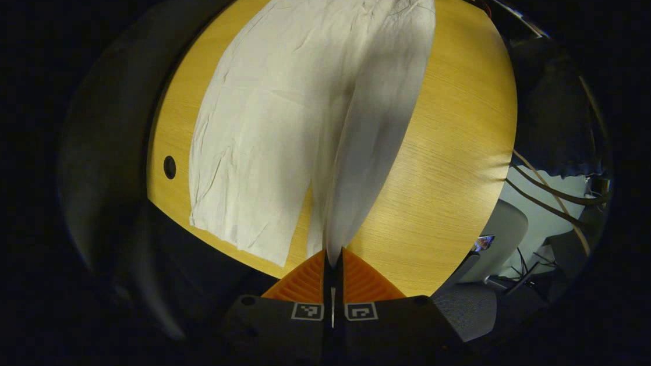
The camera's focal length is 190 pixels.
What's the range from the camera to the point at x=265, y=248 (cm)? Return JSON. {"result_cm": 26.4}
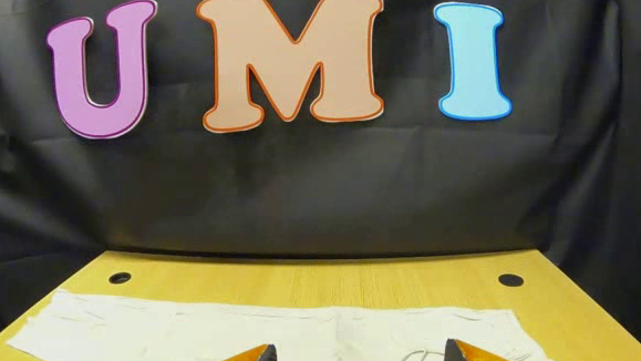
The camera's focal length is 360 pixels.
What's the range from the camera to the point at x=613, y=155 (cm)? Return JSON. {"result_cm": 76.2}
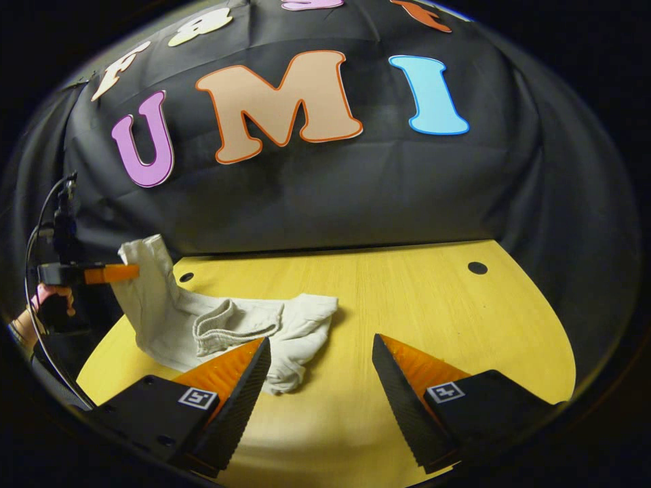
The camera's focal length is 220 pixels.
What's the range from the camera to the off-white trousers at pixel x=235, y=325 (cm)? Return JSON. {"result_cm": 38.6}
